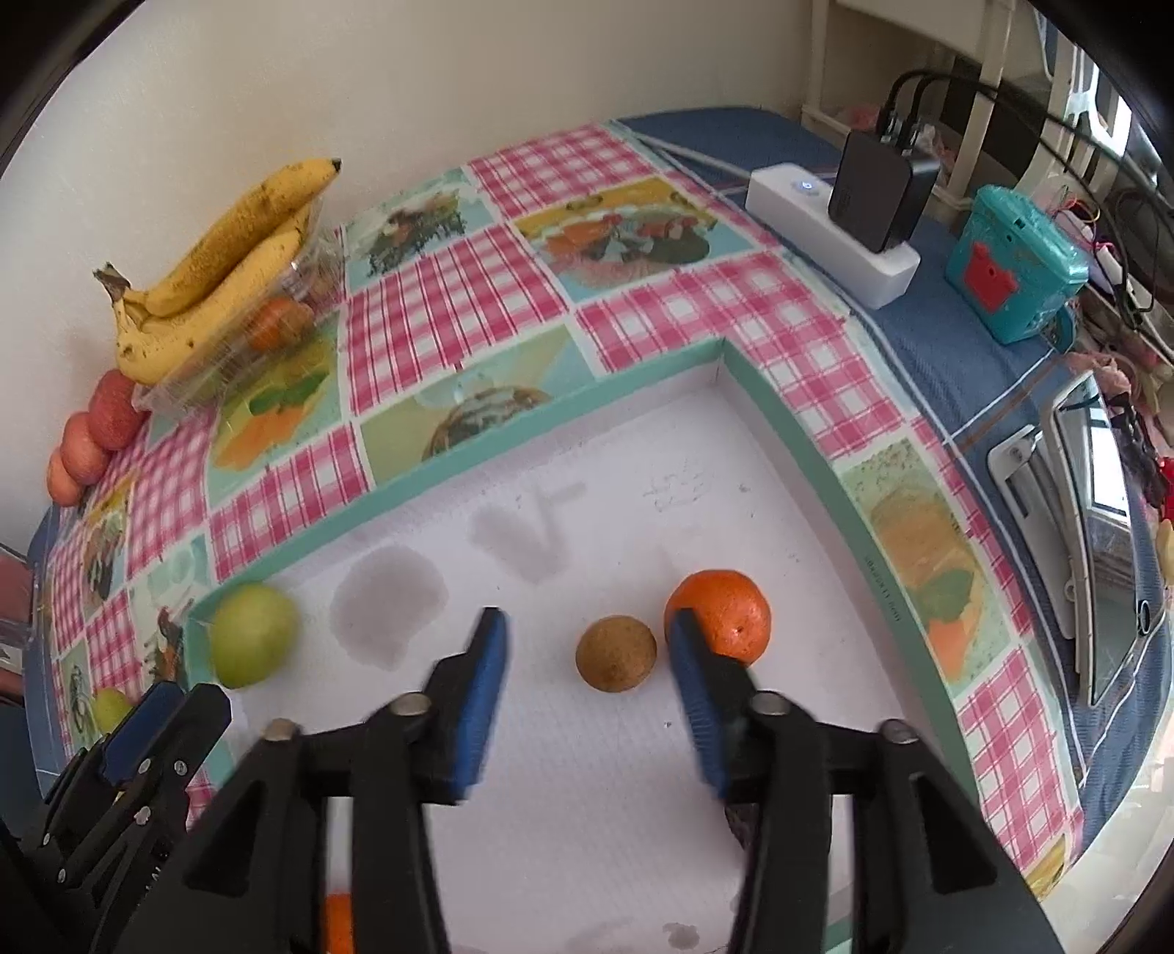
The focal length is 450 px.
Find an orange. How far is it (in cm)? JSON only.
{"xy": [731, 607], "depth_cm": 12.6}
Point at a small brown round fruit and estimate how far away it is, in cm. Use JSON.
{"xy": [617, 647], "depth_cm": 13.4}
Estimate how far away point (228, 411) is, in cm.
22.9
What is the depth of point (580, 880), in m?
0.123
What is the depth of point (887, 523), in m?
0.157
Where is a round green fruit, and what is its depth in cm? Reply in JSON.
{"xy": [254, 627], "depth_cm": 14.1}
